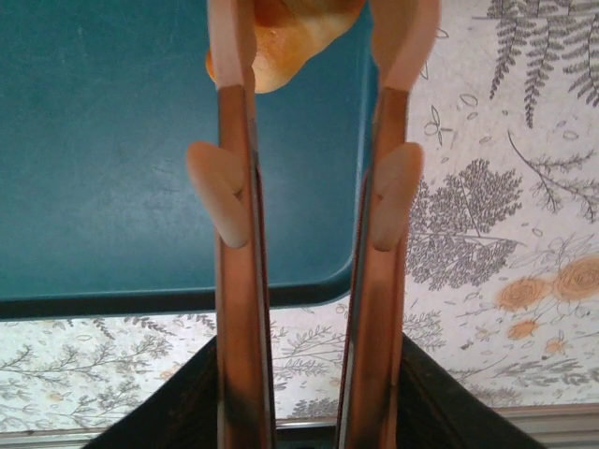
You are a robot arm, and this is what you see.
Drag the teal tray at (107, 89) horizontally toward the nearest side edge of the frame. Which of its sides is at the back, left or right?
[1] right
[2] left
Answer:
1
Is the strip of image to the left of the teal tray at (107, 89) narrower than the strip to its right?
[1] yes
[2] no
Answer:
1
